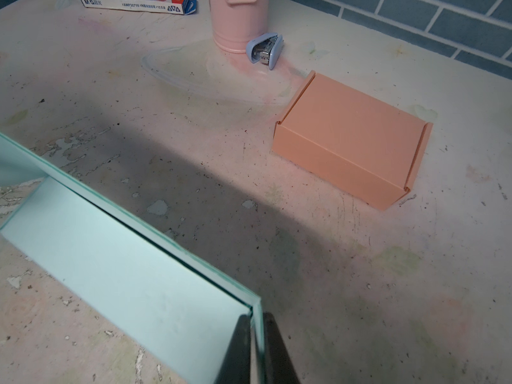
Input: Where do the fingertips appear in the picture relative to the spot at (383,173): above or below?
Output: In the picture, the fingertips are below the spot at (383,173).
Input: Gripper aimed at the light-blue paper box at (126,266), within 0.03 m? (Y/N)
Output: N
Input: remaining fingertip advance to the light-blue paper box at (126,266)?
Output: Along the gripper's pointing direction, the light-blue paper box at (126,266) lies ahead of the fingertips by 2.7 cm.
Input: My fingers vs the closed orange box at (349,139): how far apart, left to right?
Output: To line the gripper up with the closed orange box at (349,139), it needs to move 10.9 cm right.
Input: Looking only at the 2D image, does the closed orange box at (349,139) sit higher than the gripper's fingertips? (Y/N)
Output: Y.
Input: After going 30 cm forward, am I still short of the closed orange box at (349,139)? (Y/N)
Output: N
